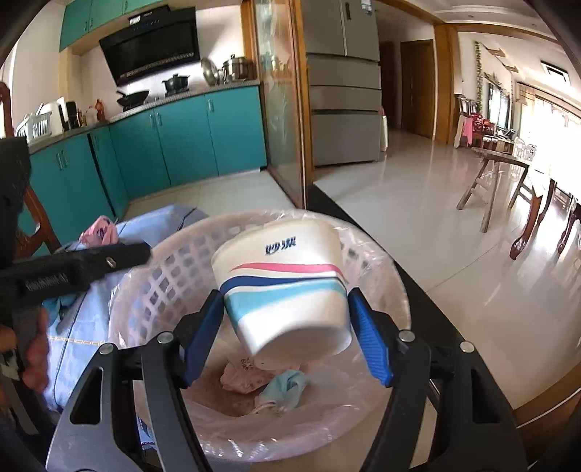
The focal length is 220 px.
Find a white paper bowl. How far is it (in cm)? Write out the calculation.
Pixel: (287, 291)
Edge pixels: (226, 308), (344, 279)
Span in the image = sqrt((344 - 226)^2 + (308 - 279)^2) = 122 px
Real span: about 6.4 cm
Depth = focal length * real span / span in the image = 220 * 6.4 / 122 = 11.5 cm
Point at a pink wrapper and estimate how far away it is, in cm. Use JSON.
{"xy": [243, 378], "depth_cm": 24.1}
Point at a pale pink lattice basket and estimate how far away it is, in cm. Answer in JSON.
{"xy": [174, 240], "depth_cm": 25.5}
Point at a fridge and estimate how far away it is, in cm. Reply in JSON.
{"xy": [341, 91], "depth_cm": 150.2}
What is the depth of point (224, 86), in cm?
138.4
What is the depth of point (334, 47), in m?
1.27
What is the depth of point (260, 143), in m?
1.73
